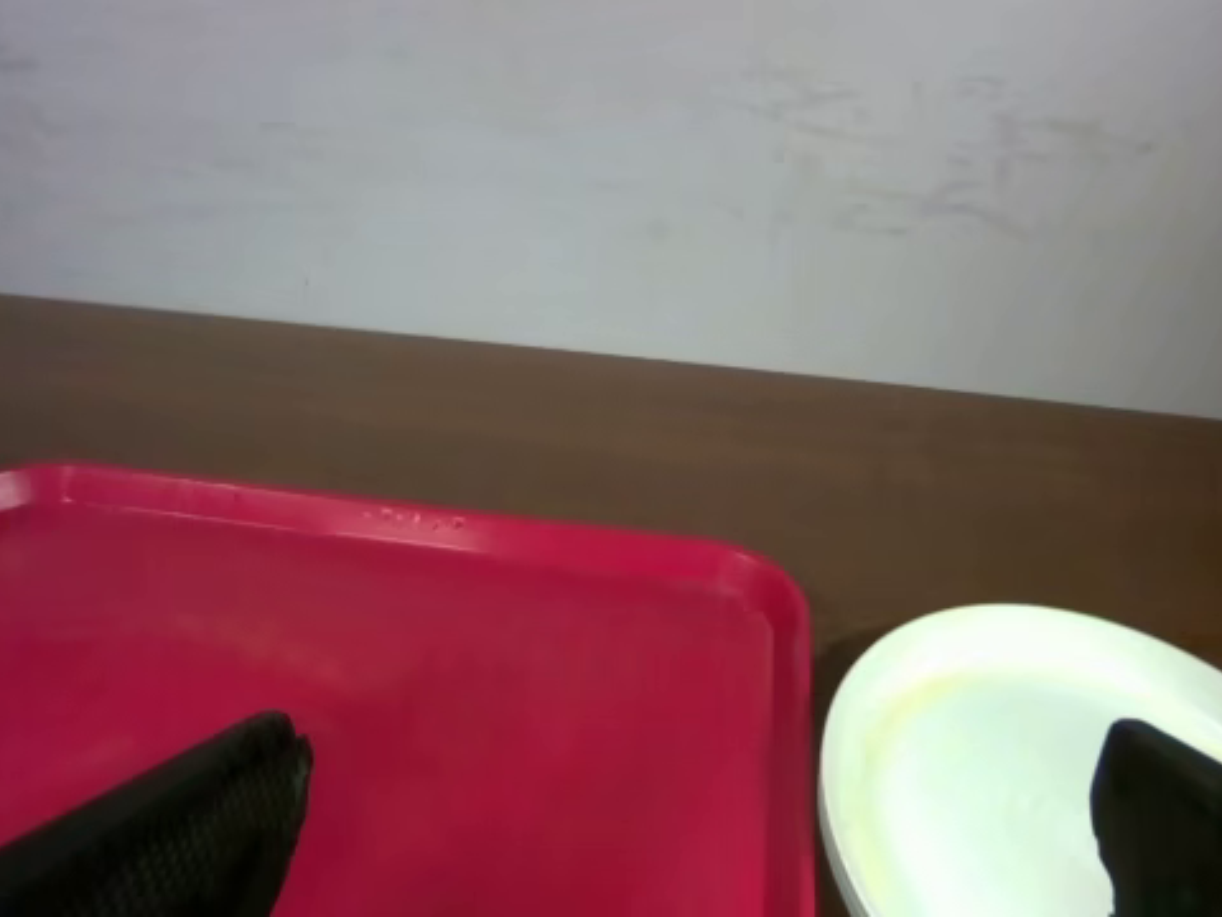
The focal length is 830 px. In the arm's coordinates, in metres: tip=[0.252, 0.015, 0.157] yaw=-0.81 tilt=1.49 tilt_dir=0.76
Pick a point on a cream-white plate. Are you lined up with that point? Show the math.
Cream-white plate: pixel (1037, 739)
Going straight down, the gripper lands: below the image
Offset right in the image ≈ 0.141 m
Offset up in the image ≈ 0.158 m
Image right, in the arm's axes = (cos(yaw), sin(yaw)) = (cos(-0.81), sin(-0.81)) = (0.689, -0.724)
Image up, in the arm's axes = (-sin(yaw), cos(yaw)) = (0.724, 0.689)
Move = offset right × image right + offset up × image up = 0.141 × (0.689, -0.724) + 0.158 × (0.724, 0.689) = (0.212, 0.007) m
Goal = tip + move = (0.252, 0.015) + (0.212, 0.007) = (0.464, 0.022) m
Distance to move = √(0.212² + 0.007²) = 0.212 m
Lined up (within 0.02 m)? 0.212 ≥ 0.02, so no
